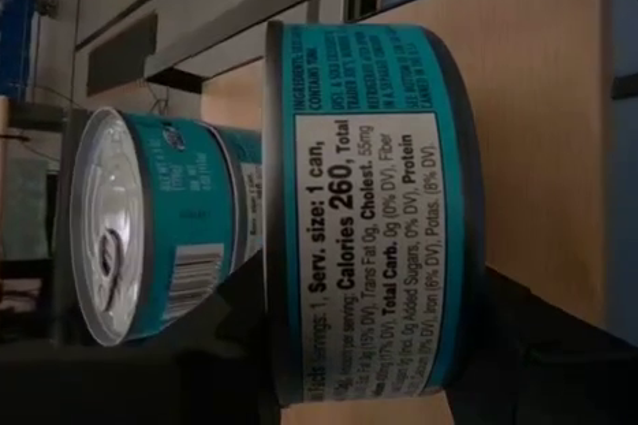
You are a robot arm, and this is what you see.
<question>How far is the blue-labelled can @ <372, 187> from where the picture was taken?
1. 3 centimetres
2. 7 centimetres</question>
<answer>2</answer>
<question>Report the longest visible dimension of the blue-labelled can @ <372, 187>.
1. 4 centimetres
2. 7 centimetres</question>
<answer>2</answer>
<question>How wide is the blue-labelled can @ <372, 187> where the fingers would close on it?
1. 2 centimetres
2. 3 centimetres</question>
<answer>2</answer>
